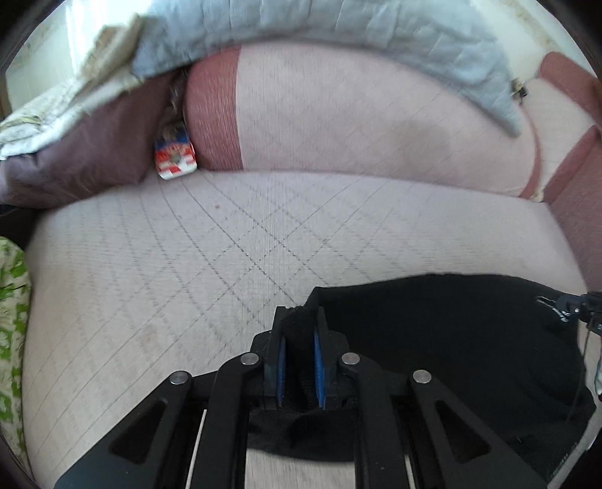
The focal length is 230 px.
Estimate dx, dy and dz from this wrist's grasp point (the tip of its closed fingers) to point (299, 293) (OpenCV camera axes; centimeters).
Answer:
(0.0, 0.2, 7.6)

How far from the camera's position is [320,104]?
26.4 cm

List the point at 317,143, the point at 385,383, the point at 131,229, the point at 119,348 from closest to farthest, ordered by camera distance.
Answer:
1. the point at 385,383
2. the point at 119,348
3. the point at 131,229
4. the point at 317,143

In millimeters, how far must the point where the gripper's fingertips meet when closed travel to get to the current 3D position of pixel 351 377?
62

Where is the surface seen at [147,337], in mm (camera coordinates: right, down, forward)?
(-138, 77, 167)

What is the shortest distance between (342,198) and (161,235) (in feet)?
0.746

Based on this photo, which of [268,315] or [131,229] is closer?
[268,315]

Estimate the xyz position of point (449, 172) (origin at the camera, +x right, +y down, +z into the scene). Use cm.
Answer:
(26.5, -14.2, 33.1)

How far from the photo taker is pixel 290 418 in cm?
10.3

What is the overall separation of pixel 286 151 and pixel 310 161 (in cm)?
3.9

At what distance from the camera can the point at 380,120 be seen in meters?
0.277

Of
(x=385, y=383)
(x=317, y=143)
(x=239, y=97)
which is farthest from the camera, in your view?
(x=317, y=143)

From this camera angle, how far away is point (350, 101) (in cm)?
26.2

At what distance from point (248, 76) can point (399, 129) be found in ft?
0.749

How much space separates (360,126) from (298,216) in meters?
0.163

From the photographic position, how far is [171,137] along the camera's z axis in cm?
29.2

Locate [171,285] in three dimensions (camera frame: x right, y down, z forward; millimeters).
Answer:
(-125, 32, 200)

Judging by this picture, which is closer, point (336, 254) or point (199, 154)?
point (336, 254)

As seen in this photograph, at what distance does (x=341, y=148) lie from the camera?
12.16 inches

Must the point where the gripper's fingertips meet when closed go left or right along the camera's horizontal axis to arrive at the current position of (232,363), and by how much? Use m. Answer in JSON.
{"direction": "left", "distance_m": 0.024}

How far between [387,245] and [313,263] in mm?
88

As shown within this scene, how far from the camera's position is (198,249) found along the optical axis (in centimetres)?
22.7

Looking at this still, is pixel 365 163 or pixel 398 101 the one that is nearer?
pixel 398 101

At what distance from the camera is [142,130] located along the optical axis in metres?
0.226

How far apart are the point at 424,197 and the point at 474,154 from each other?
0.152m

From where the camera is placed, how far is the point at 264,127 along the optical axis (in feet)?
0.930

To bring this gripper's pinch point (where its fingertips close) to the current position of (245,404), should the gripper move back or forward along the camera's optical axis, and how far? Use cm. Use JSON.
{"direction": "back", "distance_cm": 7.1}
